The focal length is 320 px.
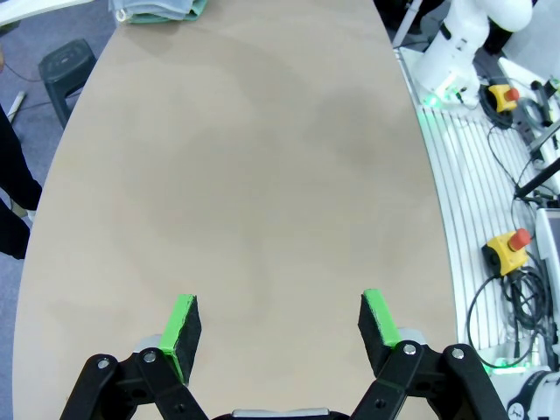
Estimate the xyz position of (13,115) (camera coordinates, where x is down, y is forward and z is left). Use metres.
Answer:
(-0.632, 1.403, 1.653)

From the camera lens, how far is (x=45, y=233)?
1.166ft

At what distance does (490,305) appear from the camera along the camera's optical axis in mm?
544

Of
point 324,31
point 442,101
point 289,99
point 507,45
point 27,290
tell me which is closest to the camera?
point 27,290

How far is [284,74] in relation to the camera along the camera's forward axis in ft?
1.685

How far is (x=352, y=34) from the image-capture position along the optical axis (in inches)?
23.44

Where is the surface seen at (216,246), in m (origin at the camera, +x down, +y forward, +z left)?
(0.037, 0.383, 0.076)

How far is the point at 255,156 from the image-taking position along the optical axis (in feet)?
1.443

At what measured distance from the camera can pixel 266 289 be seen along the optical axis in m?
0.370

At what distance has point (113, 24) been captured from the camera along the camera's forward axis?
5.982 ft

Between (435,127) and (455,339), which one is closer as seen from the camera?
(455,339)

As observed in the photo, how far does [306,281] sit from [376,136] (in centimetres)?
26.2

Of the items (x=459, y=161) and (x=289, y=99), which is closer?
(x=289, y=99)

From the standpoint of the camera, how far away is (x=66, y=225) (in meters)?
0.365

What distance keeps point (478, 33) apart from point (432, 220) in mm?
509

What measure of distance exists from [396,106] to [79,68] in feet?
4.253

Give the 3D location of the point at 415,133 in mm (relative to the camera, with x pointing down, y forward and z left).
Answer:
(-143, 501, -235)

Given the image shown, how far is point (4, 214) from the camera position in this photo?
0.779 m

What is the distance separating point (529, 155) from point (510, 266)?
18.94 inches

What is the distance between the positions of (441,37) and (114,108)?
0.746 m

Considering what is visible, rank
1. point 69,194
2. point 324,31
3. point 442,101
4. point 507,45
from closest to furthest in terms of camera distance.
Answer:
point 69,194 < point 324,31 < point 442,101 < point 507,45

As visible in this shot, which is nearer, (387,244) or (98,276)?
(98,276)

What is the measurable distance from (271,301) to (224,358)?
0.087 meters
